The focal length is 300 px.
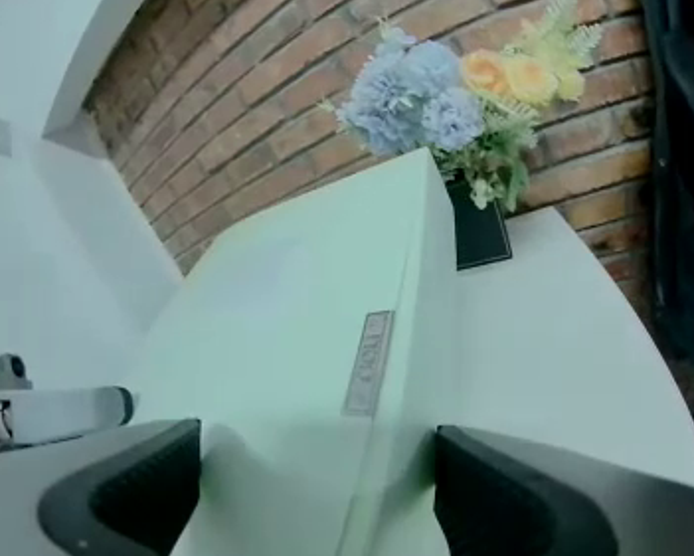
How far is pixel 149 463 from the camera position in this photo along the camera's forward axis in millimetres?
66

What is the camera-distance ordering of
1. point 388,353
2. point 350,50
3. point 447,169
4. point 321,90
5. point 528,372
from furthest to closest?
point 321,90 > point 350,50 > point 447,169 > point 528,372 > point 388,353

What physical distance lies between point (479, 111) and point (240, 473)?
0.814 feet

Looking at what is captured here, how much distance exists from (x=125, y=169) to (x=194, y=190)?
0.264 metres

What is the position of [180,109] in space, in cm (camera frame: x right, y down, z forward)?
(-34.6, -36.1, 52.7)

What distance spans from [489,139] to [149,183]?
0.767 metres

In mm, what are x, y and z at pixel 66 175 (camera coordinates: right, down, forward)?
(-717, -269, 556)

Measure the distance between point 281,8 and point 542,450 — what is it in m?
0.602

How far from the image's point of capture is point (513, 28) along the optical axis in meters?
0.320

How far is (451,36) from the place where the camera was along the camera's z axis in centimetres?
35.2

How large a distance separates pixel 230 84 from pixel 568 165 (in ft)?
1.938

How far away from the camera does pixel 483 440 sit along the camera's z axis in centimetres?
8.4

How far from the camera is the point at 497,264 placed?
0.378 metres

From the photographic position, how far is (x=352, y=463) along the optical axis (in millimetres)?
84

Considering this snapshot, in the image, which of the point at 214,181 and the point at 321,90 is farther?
the point at 214,181

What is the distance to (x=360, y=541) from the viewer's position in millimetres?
66

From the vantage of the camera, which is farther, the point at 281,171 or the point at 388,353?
the point at 281,171

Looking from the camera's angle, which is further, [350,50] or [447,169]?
[350,50]

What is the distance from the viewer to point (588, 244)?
43.4 cm

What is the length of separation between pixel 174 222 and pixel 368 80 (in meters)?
0.655

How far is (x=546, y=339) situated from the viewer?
25.4 centimetres

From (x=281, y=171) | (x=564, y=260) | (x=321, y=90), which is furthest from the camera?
(x=281, y=171)

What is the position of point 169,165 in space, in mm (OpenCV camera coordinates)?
(-417, -270, 609)
